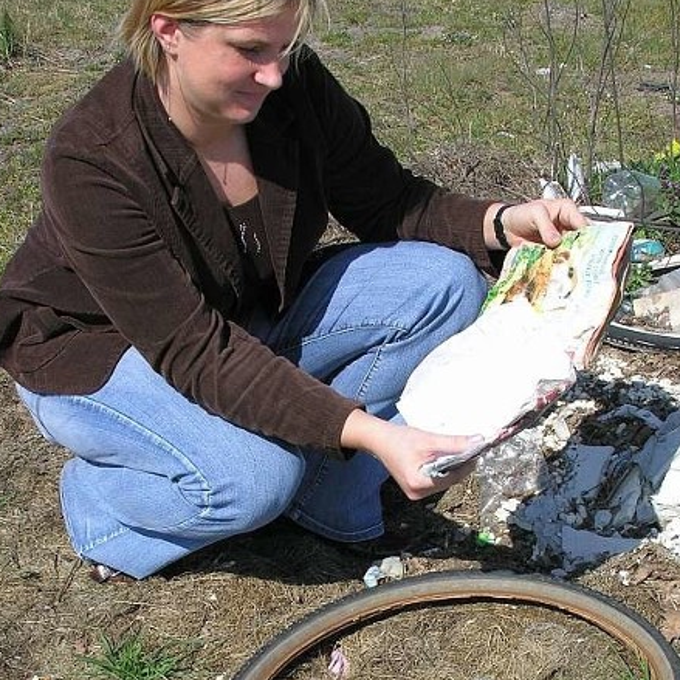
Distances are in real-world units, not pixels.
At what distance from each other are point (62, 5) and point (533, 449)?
7.94 m

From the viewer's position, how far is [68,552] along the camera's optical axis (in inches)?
131

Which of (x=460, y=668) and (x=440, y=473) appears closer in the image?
(x=440, y=473)

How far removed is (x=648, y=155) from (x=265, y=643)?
3728 mm

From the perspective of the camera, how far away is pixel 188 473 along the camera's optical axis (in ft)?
9.35

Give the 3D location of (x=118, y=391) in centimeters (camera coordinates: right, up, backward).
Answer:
(-53, -12, -289)

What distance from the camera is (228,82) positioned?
259cm

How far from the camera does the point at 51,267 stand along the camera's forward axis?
2.90m

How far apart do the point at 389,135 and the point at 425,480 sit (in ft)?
14.6

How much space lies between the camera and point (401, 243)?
128 inches

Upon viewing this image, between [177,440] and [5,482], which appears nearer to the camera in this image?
[177,440]

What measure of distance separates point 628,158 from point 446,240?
2.87 metres

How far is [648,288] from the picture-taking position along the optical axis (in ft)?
13.9

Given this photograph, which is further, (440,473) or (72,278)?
(72,278)

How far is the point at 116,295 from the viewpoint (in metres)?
2.67

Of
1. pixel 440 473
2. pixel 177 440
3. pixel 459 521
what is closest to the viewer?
pixel 440 473

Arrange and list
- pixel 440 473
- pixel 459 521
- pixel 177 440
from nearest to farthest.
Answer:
1. pixel 440 473
2. pixel 177 440
3. pixel 459 521

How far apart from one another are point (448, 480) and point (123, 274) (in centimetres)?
84

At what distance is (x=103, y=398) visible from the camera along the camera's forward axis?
2913mm

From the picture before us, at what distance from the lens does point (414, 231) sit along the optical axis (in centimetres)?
331

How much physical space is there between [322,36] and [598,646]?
22.4ft

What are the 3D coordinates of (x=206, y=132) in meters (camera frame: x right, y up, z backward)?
(-0.31, 0.48, -2.80)

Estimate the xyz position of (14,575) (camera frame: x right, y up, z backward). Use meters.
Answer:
(-0.88, -0.63, -3.24)
